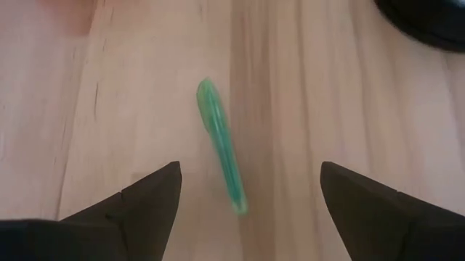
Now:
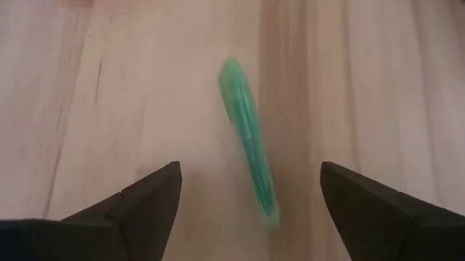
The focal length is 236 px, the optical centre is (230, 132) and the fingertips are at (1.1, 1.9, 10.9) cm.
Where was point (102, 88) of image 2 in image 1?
[100, 106]
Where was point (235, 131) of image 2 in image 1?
[210, 140]
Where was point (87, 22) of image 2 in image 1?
[84, 50]
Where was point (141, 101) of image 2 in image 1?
[132, 115]
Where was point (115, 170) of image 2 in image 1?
[113, 174]
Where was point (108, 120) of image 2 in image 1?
[106, 133]
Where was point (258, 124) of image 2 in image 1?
[229, 132]
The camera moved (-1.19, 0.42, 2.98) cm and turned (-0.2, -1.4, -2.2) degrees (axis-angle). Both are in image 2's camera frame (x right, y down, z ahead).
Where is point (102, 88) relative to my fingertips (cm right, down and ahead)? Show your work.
Same point in image 1: (100, 106)
Lens distortion: small
Corrected for the turn = (100, 106) rotated by (0.2, 1.4, 2.2) degrees = (108, 101)
Disparity in y = 101 − 88 = 13 px
Pixels from centre = 101 − 132 = -31 px
Depth = (focal length × move down − pixels from centre × move ahead) / disparity = (236 × 0.42 − (-31) × 2.98) / 13 = (99.12 − (-92.38)) / 13 = 191.5 / 13 = 14.7 cm
Right of the camera = (x − centre x) × depth / focal length = (102 − 230) × 14.7 / 236 = -8.0 cm
Down from the camera = (y − centre y) × depth / focal length = (88 − 132) × 14.7 / 236 = -2.7 cm
From the fingertips = (right, down, depth) − fingertips = (-8.0, -2.7, 14.7) − (1.1, 1.9, 10.9) = (-9.1, -4.6, 3.8) cm
Is that point where the fingertips would close? no
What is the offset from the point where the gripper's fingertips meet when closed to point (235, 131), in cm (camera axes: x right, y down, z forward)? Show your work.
Same point in image 1: (210, 140)
Lens distortion: small
Corrected for the turn = (210, 140) rotated by (0.2, 1.4, 2.2) degrees = (216, 139)
Disparity in x = 216 − 235 = -19 px
Pixels from centre = 216 − 230 = -14 px
Depth = (focal length × move right − pixels from centre × move ahead) / disparity = (236 × (-1.19) − (-14) × 2.98) / (-19) = (-280.84 − (-41.72)) / (-19) = -239.12 / (-19) = 12.6 cm
Right of the camera = (x − centre x) × depth / focal length = (235 − 230) × 12.6 / 236 = 0.3 cm
Down from the camera = (y − centre y) × depth / focal length = (131 − 132) × 12.6 / 236 = -0.1 cm
From the fingertips = (right, down, depth) − fingertips = (0.3, -0.1, 12.6) − (1.1, 1.9, 10.9) = (-0.8, -2.0, 1.7) cm
Is that point where the fingertips would close? no
